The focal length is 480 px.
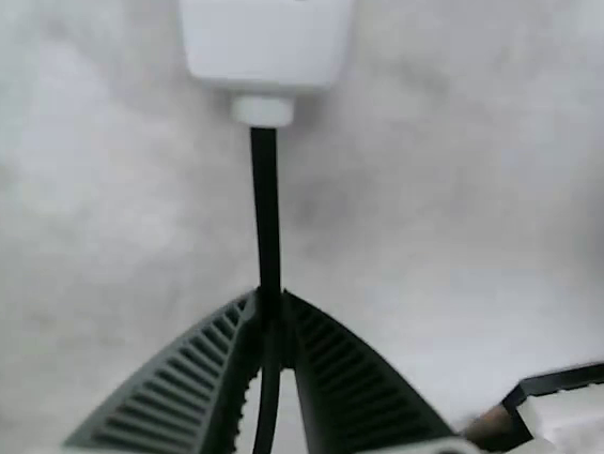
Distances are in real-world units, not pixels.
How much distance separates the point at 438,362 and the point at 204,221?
0.123m

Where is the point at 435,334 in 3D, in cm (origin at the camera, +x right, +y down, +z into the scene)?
(4.9, 3.9, 18.1)

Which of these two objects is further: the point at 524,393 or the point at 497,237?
the point at 524,393

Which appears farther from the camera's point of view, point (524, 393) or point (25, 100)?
point (524, 393)

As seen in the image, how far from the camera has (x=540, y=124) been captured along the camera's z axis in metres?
0.122

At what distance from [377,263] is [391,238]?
0.035 feet

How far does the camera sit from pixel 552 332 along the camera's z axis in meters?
0.201

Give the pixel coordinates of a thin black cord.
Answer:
(264, 195)

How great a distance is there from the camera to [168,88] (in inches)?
3.62

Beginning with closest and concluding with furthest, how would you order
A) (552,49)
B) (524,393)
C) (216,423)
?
(216,423) → (552,49) → (524,393)

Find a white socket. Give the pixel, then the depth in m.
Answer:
[264,25], 0.077 m

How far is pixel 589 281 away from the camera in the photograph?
18.1 cm

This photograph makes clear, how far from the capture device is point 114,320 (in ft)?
0.448

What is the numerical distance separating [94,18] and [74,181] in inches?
1.41

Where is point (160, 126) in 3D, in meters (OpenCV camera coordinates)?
(-0.029, -0.020, 0.097)

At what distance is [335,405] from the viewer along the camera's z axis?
9.3cm

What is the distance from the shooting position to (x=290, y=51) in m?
0.080

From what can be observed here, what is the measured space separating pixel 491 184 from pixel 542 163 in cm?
1.4

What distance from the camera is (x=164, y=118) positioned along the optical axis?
9.6cm
